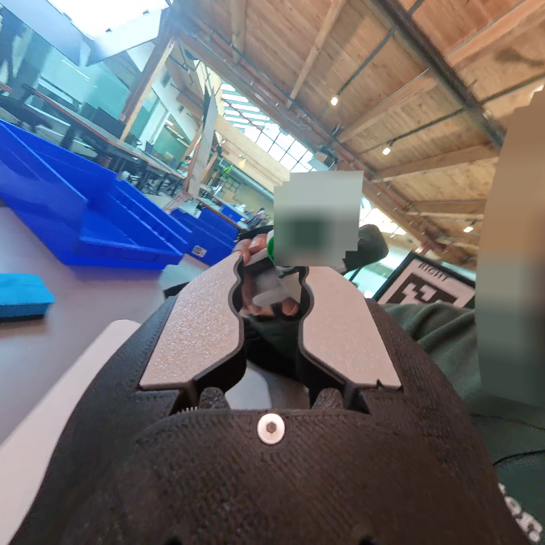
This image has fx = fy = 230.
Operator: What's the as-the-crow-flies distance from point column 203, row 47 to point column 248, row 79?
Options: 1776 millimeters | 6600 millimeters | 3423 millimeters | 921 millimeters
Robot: 921 millimeters
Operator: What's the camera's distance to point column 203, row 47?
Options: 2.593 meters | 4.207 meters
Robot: 4.207 meters
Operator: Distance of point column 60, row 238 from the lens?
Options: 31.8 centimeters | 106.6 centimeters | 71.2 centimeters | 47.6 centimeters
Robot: 31.8 centimeters
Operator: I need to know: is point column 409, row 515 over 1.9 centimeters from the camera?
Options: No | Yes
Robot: Yes
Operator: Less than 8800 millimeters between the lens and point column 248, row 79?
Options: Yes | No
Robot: Yes
